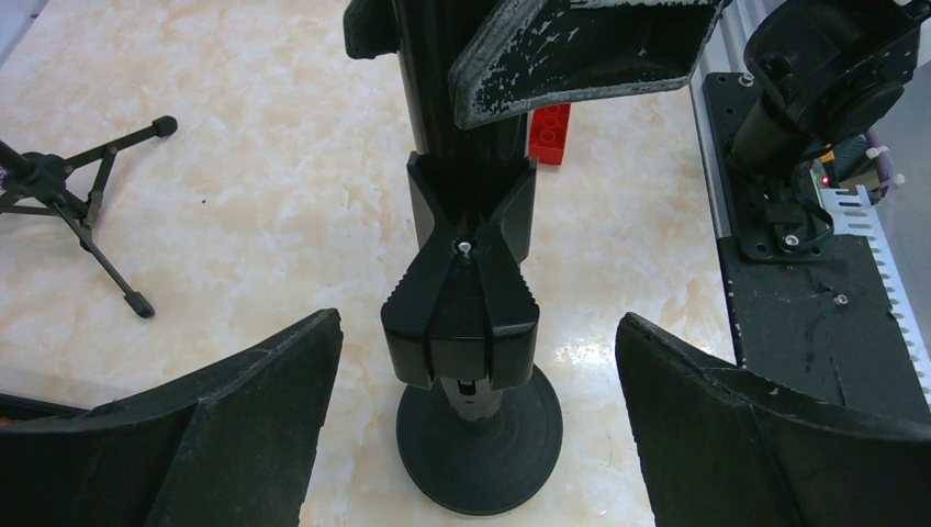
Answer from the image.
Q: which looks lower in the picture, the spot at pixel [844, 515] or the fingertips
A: The spot at pixel [844, 515]
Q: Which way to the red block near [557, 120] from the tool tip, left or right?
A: Right
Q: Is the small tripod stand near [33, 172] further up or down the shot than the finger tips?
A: Up
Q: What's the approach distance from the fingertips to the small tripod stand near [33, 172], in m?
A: Around 0.18 meters
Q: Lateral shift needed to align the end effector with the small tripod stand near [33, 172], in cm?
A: Left: 32 centimeters
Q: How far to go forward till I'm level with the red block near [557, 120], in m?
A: Around 0.28 meters
